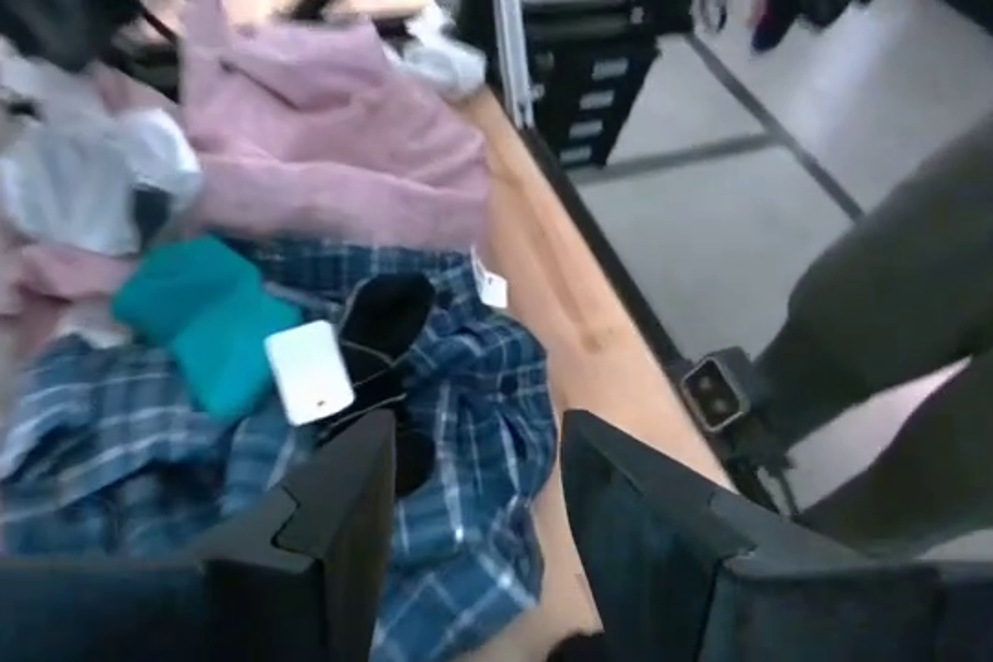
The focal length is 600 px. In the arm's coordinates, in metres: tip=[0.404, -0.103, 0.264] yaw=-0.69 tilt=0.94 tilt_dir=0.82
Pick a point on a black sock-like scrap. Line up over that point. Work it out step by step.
Black sock-like scrap: at (387, 317)
Spot straight below the gripper: (416, 626)
Gap right in the picture ~ -0.021 m
Gap up in the picture ~ 0.158 m
Picture right, in the arm's axes = (cos(yaw), sin(yaw)) = (cos(-0.69), sin(-0.69)) = (0.771, -0.637)
Picture up, in the arm's axes = (-sin(yaw), cos(yaw)) = (0.637, 0.771)
Move = gap right * picture right + gap up * picture up = -0.021 * (0.771, -0.637) + 0.158 * (0.637, 0.771) = (0.084, 0.135) m
New position = tip + move = (0.404, -0.103) + (0.084, 0.135) = (0.488, 0.032) m
Length of the move = sqrt(0.084**2 + 0.135**2) = 0.159 m
Lined up before moving (within 0.02 m)? 0.159 >= 0.02, so no
